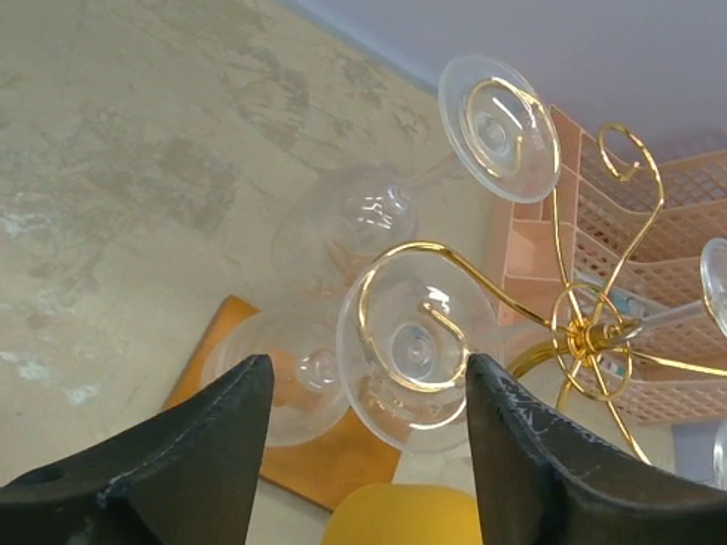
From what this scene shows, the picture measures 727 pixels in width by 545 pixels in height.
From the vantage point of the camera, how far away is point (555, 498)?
71mm

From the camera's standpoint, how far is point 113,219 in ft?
1.589

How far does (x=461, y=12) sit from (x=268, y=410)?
0.636 meters

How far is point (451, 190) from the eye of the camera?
2.338 feet

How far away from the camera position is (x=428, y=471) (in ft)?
1.885

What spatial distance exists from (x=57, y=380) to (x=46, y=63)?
0.861 ft

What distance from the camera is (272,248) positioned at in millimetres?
553

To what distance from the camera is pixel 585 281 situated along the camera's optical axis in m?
0.740

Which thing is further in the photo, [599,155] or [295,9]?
[599,155]

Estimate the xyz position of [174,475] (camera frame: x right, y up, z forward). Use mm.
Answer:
(-26, -28, 82)

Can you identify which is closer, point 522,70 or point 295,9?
point 295,9

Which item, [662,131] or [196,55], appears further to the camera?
[662,131]

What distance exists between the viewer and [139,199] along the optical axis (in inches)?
19.66

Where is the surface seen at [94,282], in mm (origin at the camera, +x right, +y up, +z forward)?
(-208, -8, 462)

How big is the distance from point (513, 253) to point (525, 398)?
615mm

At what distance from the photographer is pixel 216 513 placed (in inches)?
4.00

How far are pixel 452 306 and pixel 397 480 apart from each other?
391 millimetres
